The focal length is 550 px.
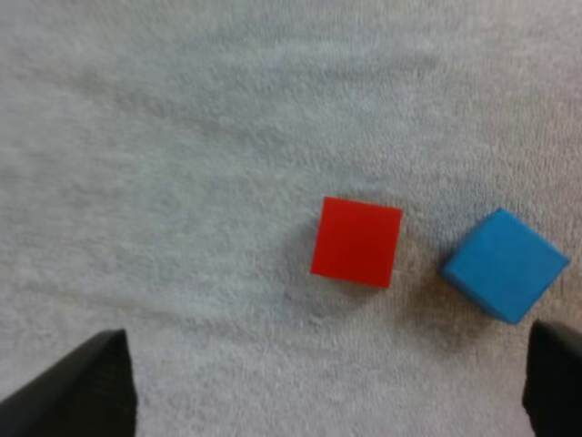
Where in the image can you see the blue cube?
(506, 265)

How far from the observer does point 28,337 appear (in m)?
0.32

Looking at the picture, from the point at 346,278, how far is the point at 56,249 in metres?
0.17

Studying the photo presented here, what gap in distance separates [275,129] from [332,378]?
0.14 metres

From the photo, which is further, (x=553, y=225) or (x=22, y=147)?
(x=22, y=147)

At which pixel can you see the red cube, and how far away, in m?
(356, 242), 0.265 m

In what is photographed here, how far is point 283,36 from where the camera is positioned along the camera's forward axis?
319 millimetres

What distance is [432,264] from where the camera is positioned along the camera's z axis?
300 millimetres

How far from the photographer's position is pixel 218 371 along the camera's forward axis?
308 millimetres

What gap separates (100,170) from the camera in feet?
1.06

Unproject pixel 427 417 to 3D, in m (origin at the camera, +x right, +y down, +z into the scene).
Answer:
(0.069, 0.100, 0.294)

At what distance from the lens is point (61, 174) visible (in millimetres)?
327

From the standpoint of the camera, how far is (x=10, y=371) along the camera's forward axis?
320mm

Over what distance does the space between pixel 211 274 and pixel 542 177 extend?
0.19m

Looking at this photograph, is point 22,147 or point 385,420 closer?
point 385,420

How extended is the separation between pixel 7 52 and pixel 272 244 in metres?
0.20

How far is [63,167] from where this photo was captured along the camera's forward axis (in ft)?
1.07

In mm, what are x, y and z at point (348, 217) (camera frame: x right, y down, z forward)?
(25, -5, 266)
